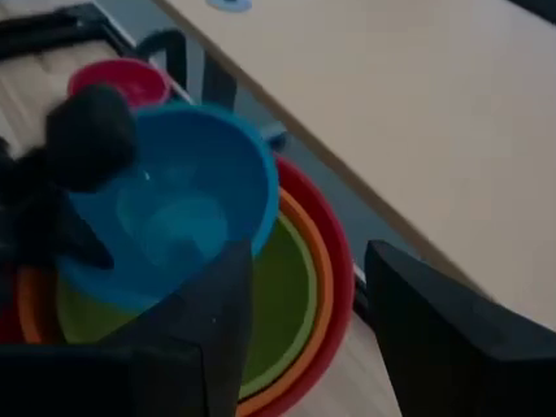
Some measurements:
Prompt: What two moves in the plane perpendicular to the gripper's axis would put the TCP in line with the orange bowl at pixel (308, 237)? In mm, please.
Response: Right: 25 mm, down: 103 mm

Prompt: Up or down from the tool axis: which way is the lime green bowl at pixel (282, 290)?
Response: Down

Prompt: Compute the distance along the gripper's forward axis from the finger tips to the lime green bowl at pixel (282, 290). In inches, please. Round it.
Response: 7 in

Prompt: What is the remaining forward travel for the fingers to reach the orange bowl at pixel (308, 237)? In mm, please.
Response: 208 mm

